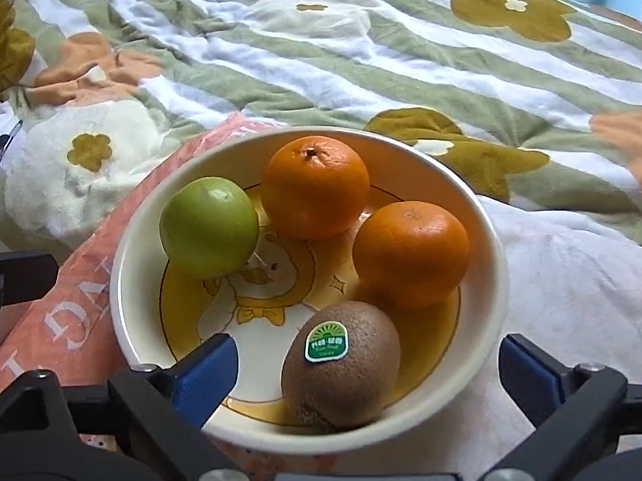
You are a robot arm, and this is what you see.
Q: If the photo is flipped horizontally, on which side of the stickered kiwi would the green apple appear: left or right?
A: right
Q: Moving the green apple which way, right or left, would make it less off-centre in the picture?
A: right
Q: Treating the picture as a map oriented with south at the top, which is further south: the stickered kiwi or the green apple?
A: the green apple
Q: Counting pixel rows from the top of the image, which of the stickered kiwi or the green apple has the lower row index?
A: the green apple
